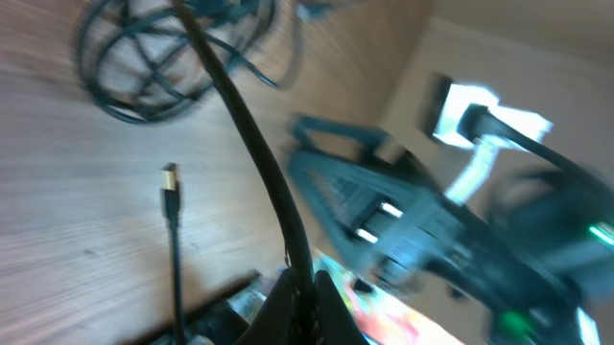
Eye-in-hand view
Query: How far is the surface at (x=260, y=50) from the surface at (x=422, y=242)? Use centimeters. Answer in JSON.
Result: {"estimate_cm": 27.8}
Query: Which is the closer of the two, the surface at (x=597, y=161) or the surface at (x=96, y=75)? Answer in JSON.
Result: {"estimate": "surface at (x=96, y=75)"}
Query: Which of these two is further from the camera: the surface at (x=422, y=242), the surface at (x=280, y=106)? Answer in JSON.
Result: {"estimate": "surface at (x=280, y=106)"}
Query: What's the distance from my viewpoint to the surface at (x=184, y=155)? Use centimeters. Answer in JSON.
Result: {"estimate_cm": 33.3}
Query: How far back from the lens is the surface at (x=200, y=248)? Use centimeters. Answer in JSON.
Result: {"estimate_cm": 44.1}
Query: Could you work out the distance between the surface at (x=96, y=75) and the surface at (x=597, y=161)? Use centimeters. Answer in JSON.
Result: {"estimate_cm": 96.4}
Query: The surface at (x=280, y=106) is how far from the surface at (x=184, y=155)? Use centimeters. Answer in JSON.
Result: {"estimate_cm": 16.1}
